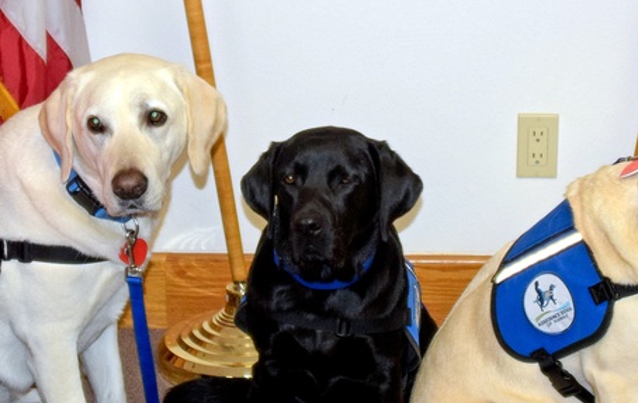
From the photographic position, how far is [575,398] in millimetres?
2698

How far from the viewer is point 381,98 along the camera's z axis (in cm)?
386

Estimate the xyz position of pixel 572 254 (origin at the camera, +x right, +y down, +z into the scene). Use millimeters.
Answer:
(552, 117, 2620)

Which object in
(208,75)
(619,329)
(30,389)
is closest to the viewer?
(619,329)

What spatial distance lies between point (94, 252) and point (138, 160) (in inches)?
11.4

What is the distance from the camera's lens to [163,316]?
13.3 ft

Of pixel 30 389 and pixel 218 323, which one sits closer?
pixel 30 389

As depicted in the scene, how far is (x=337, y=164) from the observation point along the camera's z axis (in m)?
2.62

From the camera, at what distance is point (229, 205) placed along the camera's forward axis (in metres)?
3.73

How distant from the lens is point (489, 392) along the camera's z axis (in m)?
2.73

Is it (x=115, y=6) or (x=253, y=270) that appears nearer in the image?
(x=253, y=270)

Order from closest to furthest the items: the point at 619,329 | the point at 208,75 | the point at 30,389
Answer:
the point at 619,329 → the point at 30,389 → the point at 208,75

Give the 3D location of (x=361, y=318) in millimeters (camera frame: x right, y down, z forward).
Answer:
(95, 261, 2641)

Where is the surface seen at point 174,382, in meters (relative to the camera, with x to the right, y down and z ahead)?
(-0.44, 0.56, 3.60)

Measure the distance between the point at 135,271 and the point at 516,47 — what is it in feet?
5.56

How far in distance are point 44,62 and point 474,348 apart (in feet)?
5.17

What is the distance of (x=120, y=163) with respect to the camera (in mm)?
2469

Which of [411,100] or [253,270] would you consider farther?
[411,100]

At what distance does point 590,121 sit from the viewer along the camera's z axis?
385 centimetres

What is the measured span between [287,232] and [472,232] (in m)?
1.47

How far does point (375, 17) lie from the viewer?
12.4 ft

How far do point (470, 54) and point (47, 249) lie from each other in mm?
1715

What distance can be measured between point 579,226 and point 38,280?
1.21 meters
